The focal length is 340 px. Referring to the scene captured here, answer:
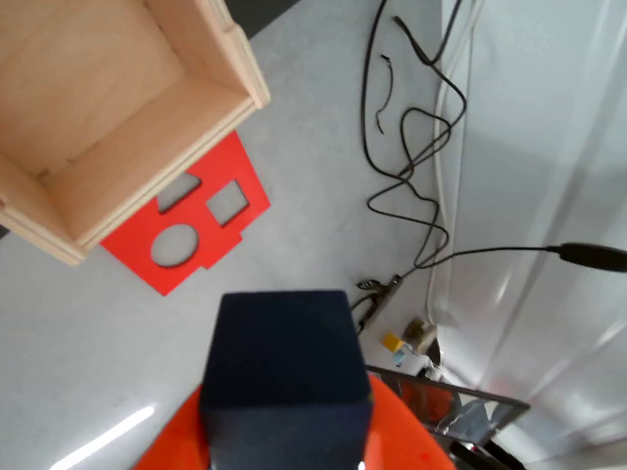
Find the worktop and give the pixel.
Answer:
[314,147]

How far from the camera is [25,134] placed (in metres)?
0.239

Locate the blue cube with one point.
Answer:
(285, 377)

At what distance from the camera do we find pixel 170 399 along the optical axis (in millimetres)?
445

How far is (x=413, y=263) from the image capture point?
0.780m

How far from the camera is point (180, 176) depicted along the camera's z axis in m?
0.329

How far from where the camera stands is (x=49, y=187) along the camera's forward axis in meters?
0.256

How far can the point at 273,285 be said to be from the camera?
48.8 centimetres

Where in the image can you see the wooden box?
(118, 128)

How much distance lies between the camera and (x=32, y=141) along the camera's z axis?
243 mm
